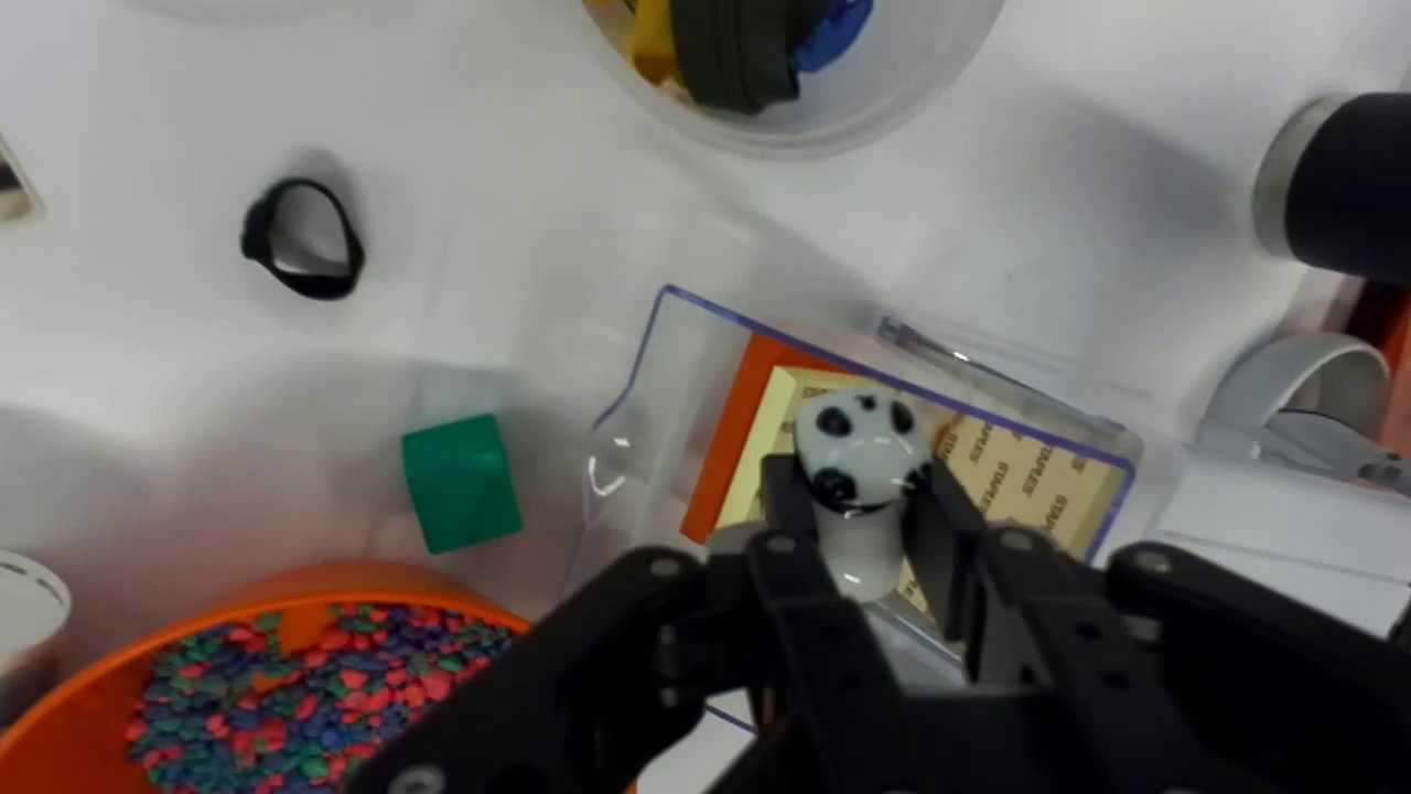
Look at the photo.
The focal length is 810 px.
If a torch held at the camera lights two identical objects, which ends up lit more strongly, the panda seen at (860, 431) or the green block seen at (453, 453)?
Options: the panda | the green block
the panda

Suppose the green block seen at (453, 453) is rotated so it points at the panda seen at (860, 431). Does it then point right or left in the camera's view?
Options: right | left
right

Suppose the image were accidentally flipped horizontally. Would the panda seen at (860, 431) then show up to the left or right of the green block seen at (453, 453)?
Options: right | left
left

